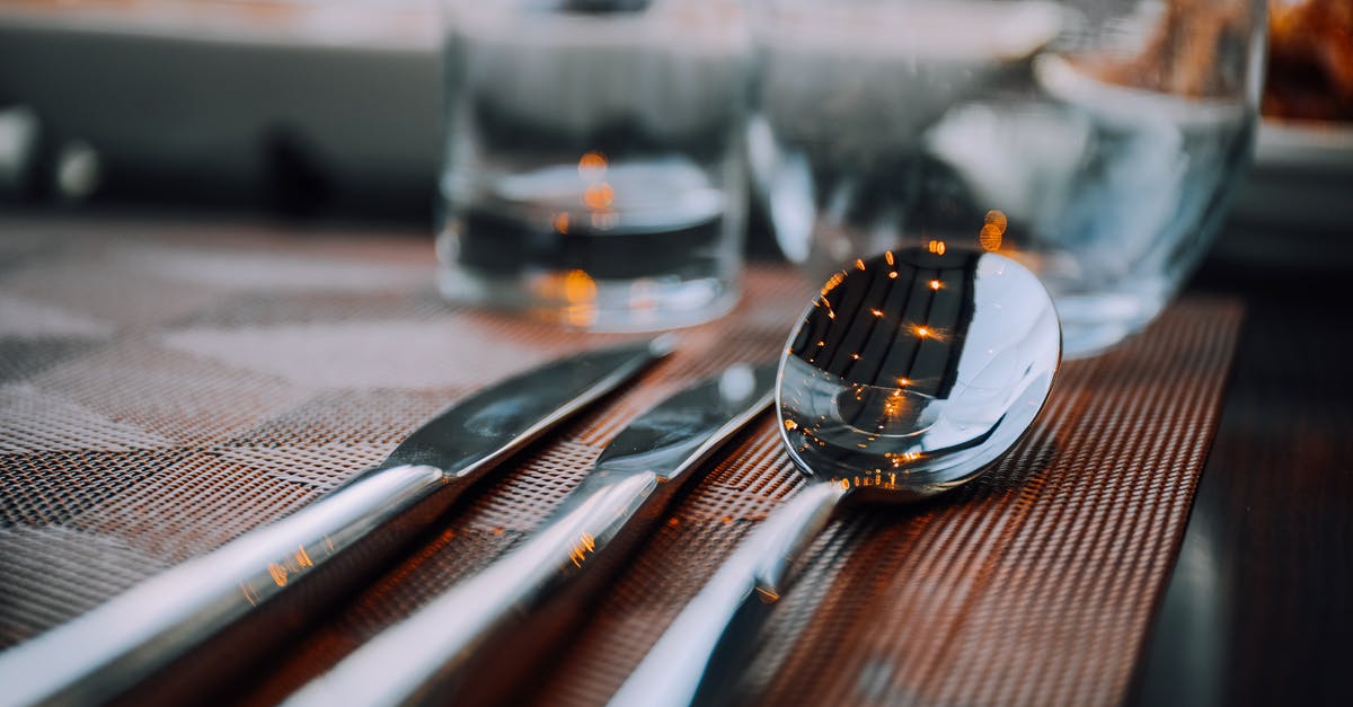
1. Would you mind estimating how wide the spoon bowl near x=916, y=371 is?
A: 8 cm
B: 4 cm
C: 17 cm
B
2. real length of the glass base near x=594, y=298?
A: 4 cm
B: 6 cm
B
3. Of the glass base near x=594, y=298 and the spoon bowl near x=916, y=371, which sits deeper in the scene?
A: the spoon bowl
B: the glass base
B
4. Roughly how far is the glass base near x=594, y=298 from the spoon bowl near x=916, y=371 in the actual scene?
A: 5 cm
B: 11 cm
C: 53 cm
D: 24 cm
B
